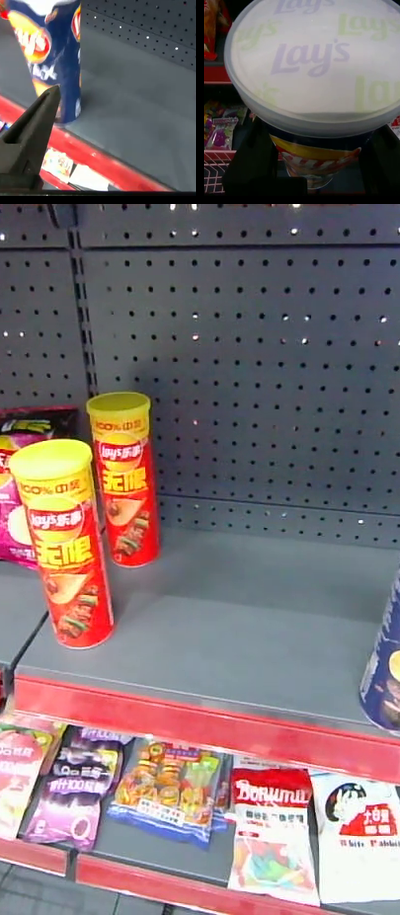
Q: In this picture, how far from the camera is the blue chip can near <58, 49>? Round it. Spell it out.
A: Seventeen centimetres.
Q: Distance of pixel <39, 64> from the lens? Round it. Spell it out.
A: Eighteen centimetres.
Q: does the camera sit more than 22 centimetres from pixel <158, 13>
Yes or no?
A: Yes.
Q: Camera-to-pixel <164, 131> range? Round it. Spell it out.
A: Thirty-one centimetres.
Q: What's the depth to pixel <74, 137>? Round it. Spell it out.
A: Twenty-nine centimetres.
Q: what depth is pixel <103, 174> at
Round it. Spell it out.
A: Twenty-seven centimetres.
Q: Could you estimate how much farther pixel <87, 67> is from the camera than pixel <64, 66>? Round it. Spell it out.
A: Twenty-one centimetres.
